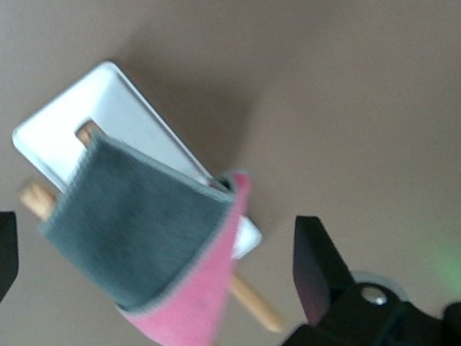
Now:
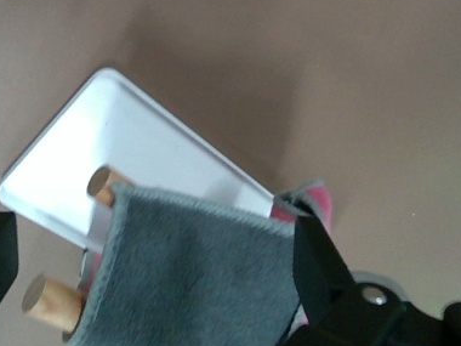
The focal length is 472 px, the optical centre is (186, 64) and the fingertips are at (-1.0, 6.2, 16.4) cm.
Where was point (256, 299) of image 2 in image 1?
[173, 234]
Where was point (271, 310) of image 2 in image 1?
[181, 243]
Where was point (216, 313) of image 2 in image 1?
[144, 236]
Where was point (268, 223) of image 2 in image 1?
[195, 185]
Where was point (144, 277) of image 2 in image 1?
[100, 196]
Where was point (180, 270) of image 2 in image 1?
[124, 200]
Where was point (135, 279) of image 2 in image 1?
[93, 195]
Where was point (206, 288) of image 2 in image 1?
[140, 216]
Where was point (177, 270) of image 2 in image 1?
[122, 199]
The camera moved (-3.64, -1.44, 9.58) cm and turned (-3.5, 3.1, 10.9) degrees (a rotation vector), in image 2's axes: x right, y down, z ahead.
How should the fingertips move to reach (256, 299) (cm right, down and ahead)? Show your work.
Match in image 1: (173, 234)
Lens distortion: small
Corrected for the turn = (173, 234) rotated by (3.5, -3.1, -10.9) degrees = (177, 204)
Shift in y = 204 - 299 = -95 px
Pixels from centre = 204 - 64 = 140 px
Depth = (focal length * move down - pixels from centre * move ahead) / shift = (472 * (-1.44) - 140 * 9.58) / (-95) = (-679.68 - 1341.2) / (-95) = -2020.88 / (-95) = 21.3 cm
Right of the camera = (x - centre x) * depth / focal length = (256 - 186) * 21.3 / 472 = 3.2 cm
Down from the camera = (y - centre y) * depth / focal length = (299 - 64) * 21.3 / 472 = 10.6 cm
From the fingertips = (right, down, depth) - fingertips = (3.2, 10.6, 21.3) - (-1.0, 6.2, 16.4) = (4.2, 4.4, 4.9) cm
Would the fingertips close on that exact spot? no
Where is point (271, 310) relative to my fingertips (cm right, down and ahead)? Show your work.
Match in image 1: (181, 243)
Lens distortion: small
Corrected for the turn = (181, 243) rotated by (3.5, -3.1, -10.9) degrees = (187, 211)
Shift in y = 211 - 310 = -99 px
Pixels from centre = 211 - 64 = 147 px
Depth = (focal length * move down - pixels from centre * move ahead) / shift = (472 * (-1.44) - 147 * 9.58) / (-99) = (-679.68 - 1408.26) / (-99) = -2087.94 / (-99) = 21.1 cm
Right of the camera = (x - centre x) * depth / focal length = (271 - 186) * 21.1 / 472 = 3.8 cm
Down from the camera = (y - centre y) * depth / focal length = (310 - 64) * 21.1 / 472 = 11.0 cm
From the fingertips = (right, down, depth) - fingertips = (3.8, 11.0, 21.1) - (-1.0, 6.2, 16.4) = (4.8, 4.8, 4.7) cm
Would the fingertips close on that exact spot? no
